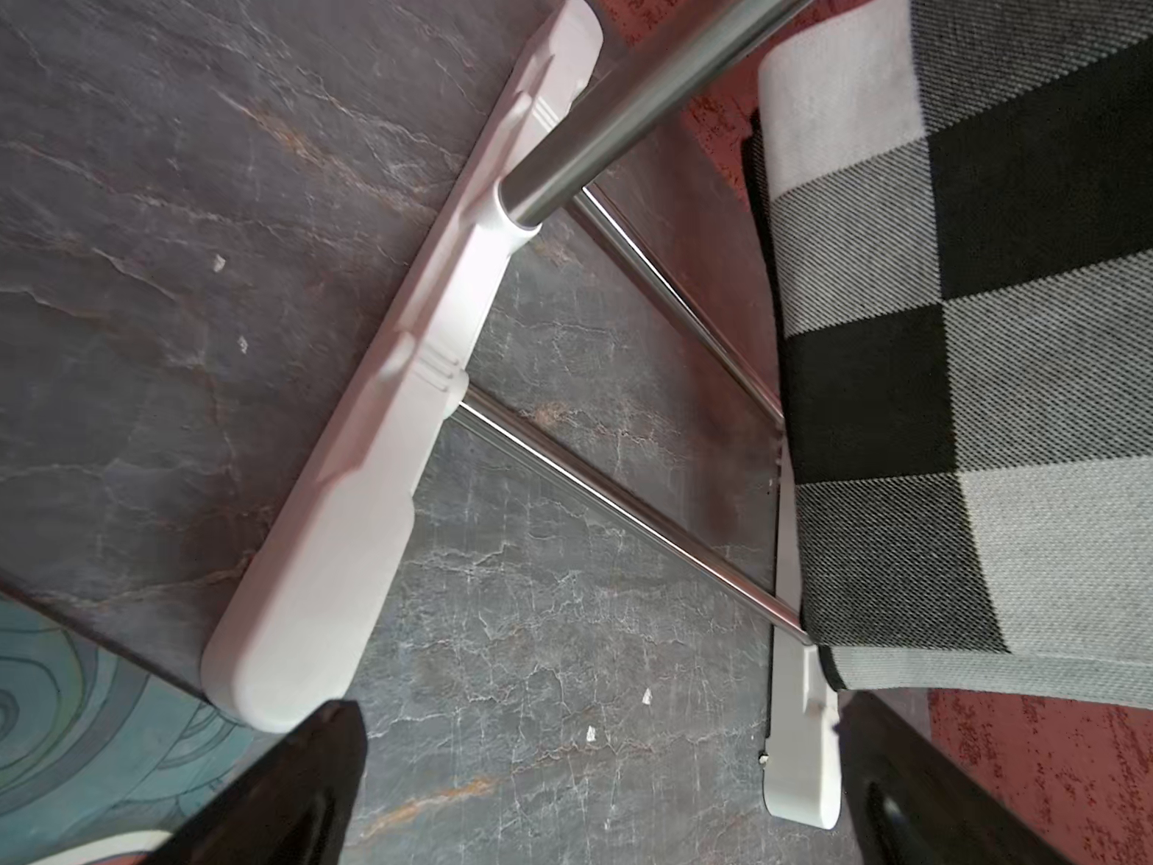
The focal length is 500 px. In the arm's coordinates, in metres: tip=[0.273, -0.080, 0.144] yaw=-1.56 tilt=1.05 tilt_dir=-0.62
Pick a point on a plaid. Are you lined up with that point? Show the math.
Plaid: at (1038, 173)
Going straight down, the gripper lands at: (341, 665)
Offset right in the picture ~ 0.177 m
Offset up in the picture ~ 0.183 m
Picture right, in the arm's axes = (cos(yaw), sin(yaw)) = (cos(-1.56), sin(-1.56)) = (0.011, -1.000)
Picture up, in the arm's axes = (-sin(yaw), cos(yaw)) = (1.000, 0.011)
Move = offset right * picture right + offset up * picture up = 0.177 * (0.011, -1.000) + 0.183 * (1.000, 0.011) = (0.185, -0.175) m
Goal = tip + move = (0.273, -0.080) + (0.185, -0.175) = (0.458, -0.255) m
Length of the move = sqrt(0.185**2 + (-0.175)**2) = 0.255 m
Lined up (within 0.02 m)? 0.255 >= 0.02, so no
